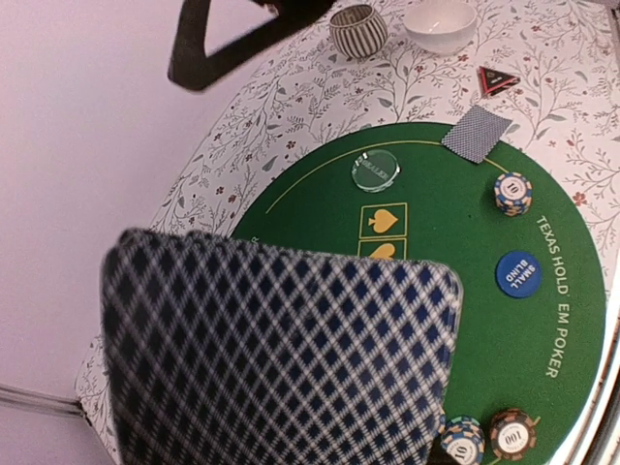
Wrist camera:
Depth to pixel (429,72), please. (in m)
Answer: approx. 0.452 metres
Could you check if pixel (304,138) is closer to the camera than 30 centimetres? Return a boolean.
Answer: false
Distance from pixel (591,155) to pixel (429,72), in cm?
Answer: approx. 27.2 centimetres
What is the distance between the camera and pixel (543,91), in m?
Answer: approx. 0.348 metres
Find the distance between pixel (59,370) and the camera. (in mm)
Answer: approx. 488 millimetres
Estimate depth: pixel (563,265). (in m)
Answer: approx. 0.261 metres
